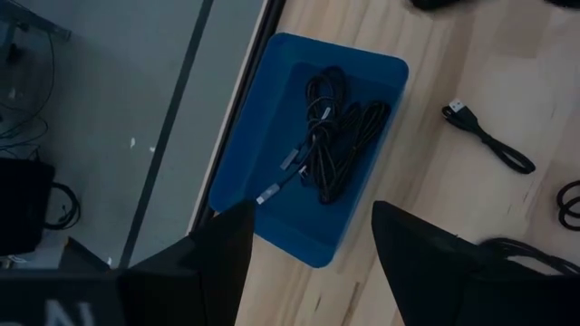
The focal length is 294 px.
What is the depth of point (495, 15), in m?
0.351
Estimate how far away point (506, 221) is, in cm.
32.5
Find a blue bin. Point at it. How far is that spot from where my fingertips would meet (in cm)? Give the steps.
Where the fingertips would meet: at (319, 217), depth ≈ 11.0 cm
Blue bin: at (271, 118), depth ≈ 45.0 cm
Forward = object depth − fingertip depth = 45.0 − 11.0 = 34.0 cm
Right of the fingertips ≈ -4.2 cm
Down from the fingertips ≈ -9.2 cm
Straight-line distance = √(forward² + right² + down²) = √(34.0² + (-4.2)² + (-9.2)²) = 35.5 cm
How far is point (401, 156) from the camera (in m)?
0.375
